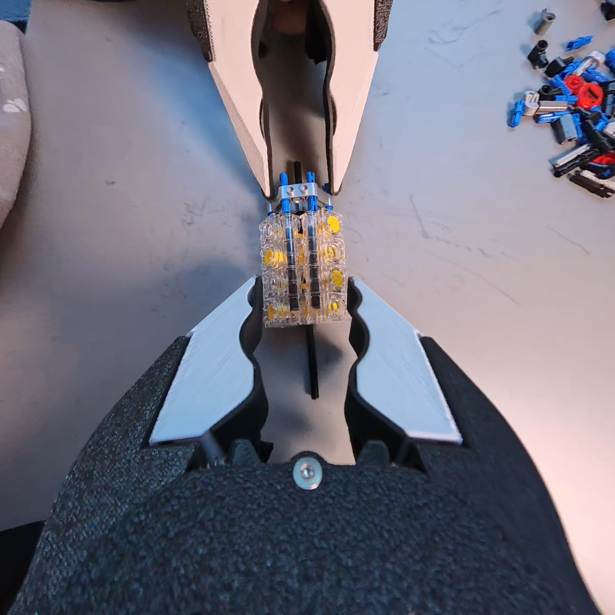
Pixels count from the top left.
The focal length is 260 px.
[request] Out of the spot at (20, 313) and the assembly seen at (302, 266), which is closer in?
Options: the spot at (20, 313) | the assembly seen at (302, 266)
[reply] the assembly seen at (302, 266)
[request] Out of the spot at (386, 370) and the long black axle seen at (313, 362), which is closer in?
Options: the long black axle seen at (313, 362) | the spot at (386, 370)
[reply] the spot at (386, 370)
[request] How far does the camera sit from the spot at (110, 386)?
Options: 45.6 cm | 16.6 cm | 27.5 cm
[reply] 16.6 cm
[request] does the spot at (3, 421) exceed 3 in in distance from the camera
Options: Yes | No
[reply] Yes
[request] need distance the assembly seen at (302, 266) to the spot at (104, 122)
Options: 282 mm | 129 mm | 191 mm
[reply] 191 mm
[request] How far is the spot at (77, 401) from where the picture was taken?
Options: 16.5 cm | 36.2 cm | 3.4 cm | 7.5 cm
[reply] 16.5 cm
